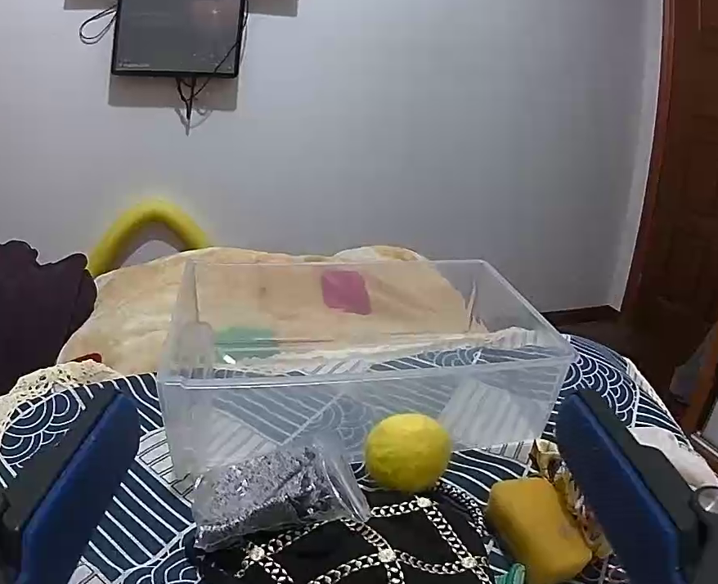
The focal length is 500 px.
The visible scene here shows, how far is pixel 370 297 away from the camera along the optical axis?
425 millimetres

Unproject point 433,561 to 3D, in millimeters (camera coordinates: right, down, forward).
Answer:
(35, 128, 212)

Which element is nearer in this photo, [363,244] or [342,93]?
[342,93]

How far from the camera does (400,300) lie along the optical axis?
0.432 m

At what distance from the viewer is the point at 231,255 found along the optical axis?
874 mm

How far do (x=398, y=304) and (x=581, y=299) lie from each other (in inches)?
86.68

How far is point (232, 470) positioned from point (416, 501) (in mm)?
105

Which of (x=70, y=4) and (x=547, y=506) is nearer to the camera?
(x=547, y=506)

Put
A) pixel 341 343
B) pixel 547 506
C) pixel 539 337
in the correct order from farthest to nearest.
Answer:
1. pixel 341 343
2. pixel 539 337
3. pixel 547 506

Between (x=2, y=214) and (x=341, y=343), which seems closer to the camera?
(x=341, y=343)

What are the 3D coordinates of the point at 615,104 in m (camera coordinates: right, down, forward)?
(1.191, -0.841, 1.985)

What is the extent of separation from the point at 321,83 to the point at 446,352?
1357 millimetres

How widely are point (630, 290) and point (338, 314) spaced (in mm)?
2314

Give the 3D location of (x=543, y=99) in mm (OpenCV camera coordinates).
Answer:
(760, -773, 1849)

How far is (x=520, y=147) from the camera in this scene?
1.892 metres

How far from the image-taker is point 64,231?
1438 mm

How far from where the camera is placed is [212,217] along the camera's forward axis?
5.246ft

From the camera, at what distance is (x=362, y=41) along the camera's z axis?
1538 mm

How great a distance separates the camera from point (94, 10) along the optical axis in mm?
1211

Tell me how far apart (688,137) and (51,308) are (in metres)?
2.360

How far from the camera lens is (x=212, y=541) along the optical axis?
0.222 metres

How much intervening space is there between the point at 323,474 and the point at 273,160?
57.99 inches

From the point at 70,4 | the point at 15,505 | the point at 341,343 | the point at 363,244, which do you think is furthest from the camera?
the point at 363,244
